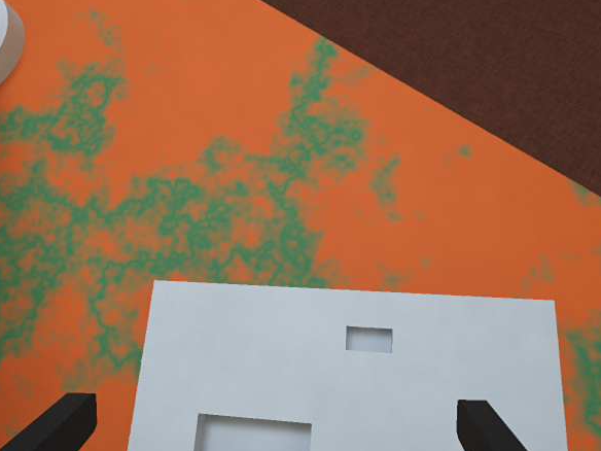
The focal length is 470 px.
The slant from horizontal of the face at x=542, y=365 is 0 deg.
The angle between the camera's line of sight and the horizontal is 73 deg.
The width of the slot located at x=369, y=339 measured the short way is 0.5 inches.
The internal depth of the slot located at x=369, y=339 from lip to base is 0.3 inches.
